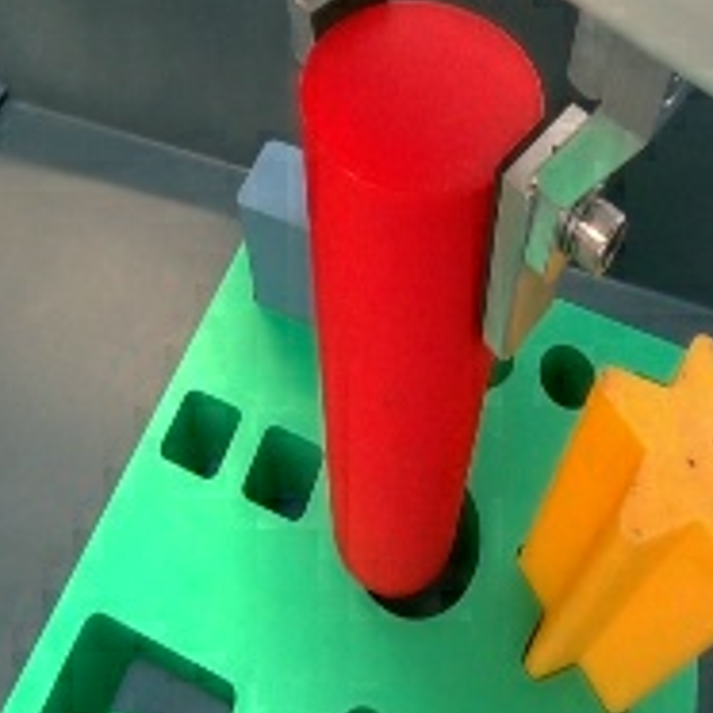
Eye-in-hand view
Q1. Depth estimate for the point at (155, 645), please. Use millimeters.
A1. That's 232 mm.

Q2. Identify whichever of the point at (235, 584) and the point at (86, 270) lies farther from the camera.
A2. the point at (86, 270)

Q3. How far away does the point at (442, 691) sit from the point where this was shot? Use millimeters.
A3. I'd say 213 mm.

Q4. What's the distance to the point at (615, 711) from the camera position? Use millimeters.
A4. 203 mm, roughly.

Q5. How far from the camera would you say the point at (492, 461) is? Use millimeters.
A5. Close to 251 mm.

